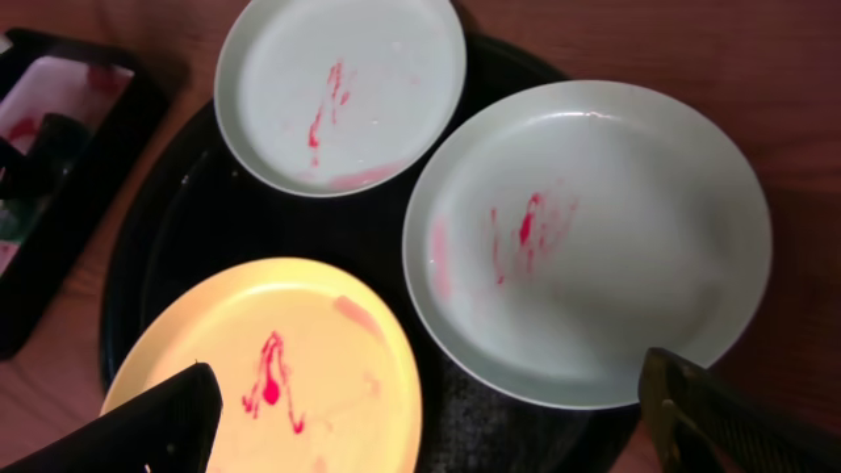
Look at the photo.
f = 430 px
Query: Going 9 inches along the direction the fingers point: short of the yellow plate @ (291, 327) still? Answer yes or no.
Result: No
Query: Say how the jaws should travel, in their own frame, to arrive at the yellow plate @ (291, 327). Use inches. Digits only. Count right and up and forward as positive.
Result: [-3.1, -3.6, 5.7]
